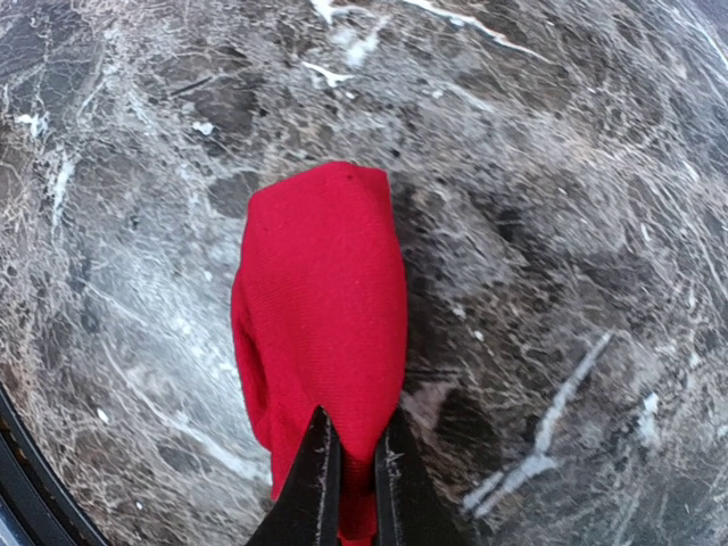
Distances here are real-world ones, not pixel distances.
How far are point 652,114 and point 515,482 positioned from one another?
0.464ft

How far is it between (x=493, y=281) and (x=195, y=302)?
3.49 inches

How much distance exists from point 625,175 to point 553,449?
0.307 ft

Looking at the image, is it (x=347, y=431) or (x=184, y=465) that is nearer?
(x=347, y=431)

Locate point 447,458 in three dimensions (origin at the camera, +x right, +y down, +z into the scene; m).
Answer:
(0.027, 0.053, 0.102)

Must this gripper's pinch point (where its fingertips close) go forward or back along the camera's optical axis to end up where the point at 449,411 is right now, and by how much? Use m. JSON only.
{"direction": "forward", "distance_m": 0.023}

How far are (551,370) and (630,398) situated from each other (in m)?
0.033

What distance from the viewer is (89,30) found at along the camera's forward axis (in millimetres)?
133

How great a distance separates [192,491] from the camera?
0.342 ft

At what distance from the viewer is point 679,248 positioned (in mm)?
104

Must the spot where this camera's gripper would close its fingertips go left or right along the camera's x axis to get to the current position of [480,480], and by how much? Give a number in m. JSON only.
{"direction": "right", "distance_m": 0.037}

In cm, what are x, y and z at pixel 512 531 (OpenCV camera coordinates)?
(5.0, 8.1, 9.7)

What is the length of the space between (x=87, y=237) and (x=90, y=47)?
0.096 m

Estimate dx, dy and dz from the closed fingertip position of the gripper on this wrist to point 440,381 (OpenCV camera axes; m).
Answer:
(0.024, 0.000, 0.024)

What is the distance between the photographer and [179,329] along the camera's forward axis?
0.111 meters

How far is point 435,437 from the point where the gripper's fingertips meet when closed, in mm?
35

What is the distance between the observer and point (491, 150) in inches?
4.42

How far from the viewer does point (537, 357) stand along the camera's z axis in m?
0.104

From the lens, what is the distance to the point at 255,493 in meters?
0.103

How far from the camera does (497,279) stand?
107 mm

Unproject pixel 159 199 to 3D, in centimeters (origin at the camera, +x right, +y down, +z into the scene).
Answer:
(-6.4, -2.5, 11.7)

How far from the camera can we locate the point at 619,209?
0.352 ft

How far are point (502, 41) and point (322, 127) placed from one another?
0.075m
